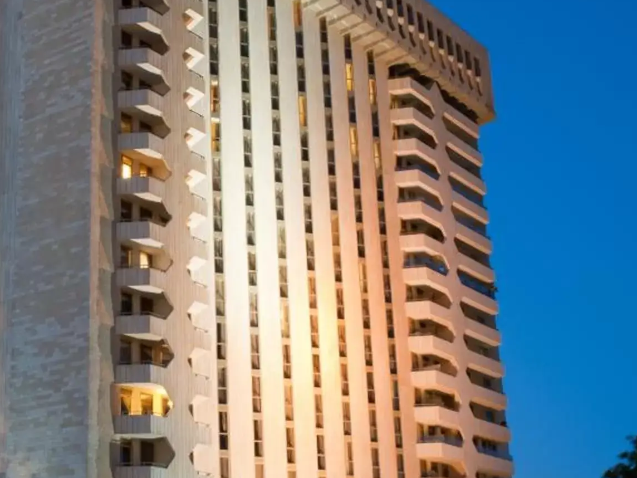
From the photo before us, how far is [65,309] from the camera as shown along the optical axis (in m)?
66.0

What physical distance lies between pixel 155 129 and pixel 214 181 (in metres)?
6.16

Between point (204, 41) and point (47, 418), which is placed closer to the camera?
point (47, 418)

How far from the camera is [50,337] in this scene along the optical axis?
6606 centimetres

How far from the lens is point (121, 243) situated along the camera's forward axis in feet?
225

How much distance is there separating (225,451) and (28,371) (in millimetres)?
12737

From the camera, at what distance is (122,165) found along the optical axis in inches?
2778

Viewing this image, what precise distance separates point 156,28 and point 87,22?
14.4 feet

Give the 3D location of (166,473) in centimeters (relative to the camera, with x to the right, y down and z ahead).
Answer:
(-792, 1219, 6543)

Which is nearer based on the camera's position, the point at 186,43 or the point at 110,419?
the point at 110,419

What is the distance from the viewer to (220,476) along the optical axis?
71711 millimetres

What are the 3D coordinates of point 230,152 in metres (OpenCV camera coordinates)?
(-5.54, -5.42, 79.03)

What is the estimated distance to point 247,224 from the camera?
78.7 meters

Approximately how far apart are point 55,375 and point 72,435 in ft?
11.2

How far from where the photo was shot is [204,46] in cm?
7923

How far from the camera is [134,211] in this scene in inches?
2789

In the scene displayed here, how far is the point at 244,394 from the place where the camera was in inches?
2914

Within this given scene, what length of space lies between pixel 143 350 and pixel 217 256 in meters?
9.62

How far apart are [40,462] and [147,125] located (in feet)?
67.1

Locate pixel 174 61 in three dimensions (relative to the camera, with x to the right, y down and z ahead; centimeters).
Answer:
(-861, -1059, 7436)

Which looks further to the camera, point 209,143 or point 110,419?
point 209,143
